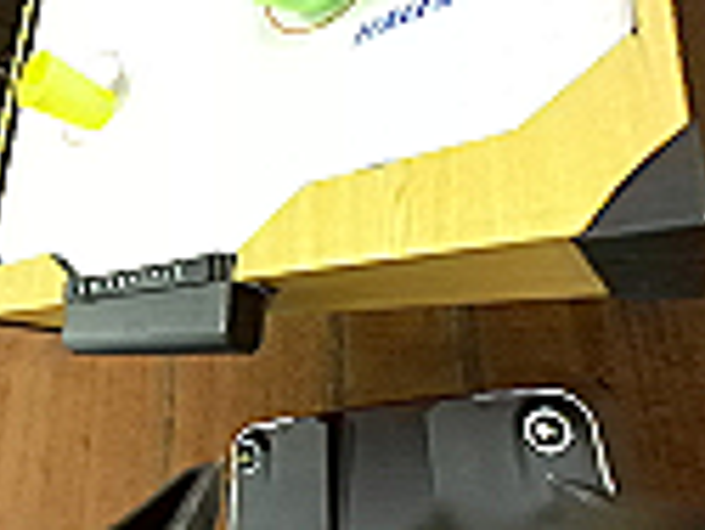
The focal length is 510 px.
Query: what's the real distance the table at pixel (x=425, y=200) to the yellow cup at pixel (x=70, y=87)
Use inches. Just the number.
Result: 16.9
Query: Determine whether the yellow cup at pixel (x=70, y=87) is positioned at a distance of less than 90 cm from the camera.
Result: Yep
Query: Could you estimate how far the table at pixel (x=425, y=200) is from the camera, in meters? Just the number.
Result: 0.295
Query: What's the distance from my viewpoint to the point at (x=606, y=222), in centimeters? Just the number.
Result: 24.0
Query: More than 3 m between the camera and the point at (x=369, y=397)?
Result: Nope
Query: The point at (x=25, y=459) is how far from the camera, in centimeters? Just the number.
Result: 183.8
